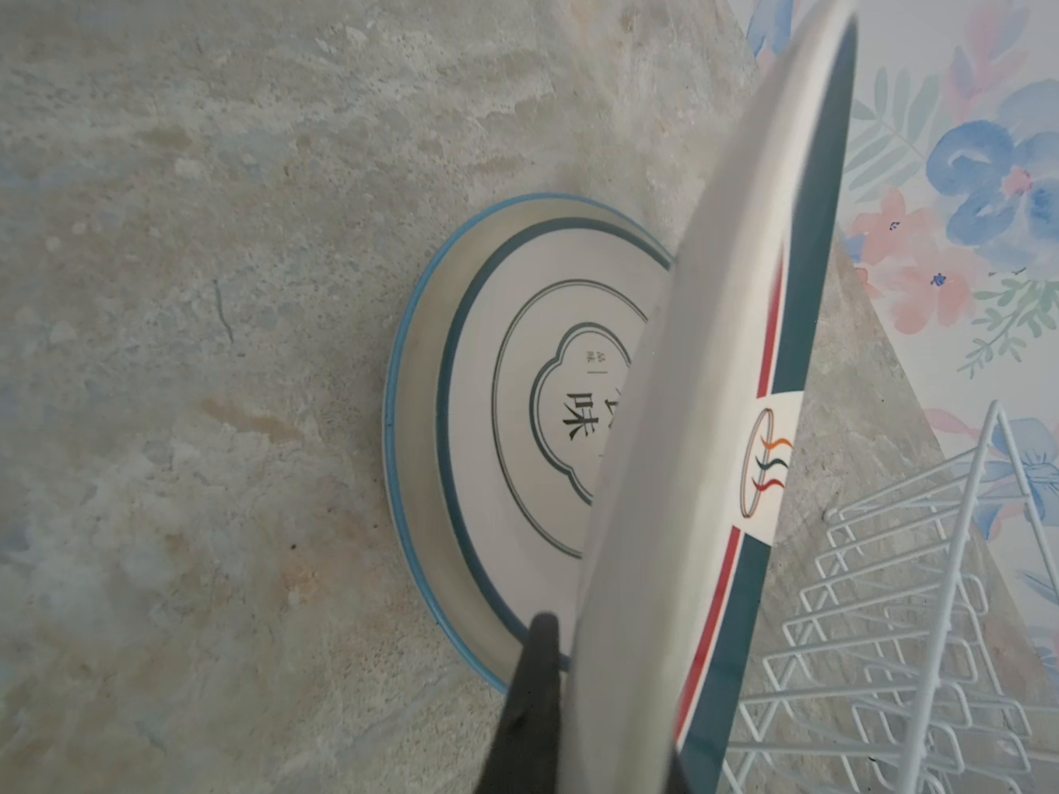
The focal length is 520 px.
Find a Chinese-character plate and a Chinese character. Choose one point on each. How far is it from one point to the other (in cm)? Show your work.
Chinese-character plate: at (540, 292), depth: about 23.2 cm
Chinese character: at (582, 421), depth: about 23.8 cm
Gap across the image: about 5.8 cm
Depth gap = 23.8 - 23.2 = 0.6 cm
Total distance = sqrt(gap across the image^2 + depth gap^2) = sqrt(5.8^2 + 0.6^2) = 5.8 cm
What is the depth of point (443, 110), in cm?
23.6
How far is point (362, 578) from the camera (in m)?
0.17
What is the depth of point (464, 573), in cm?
16.8
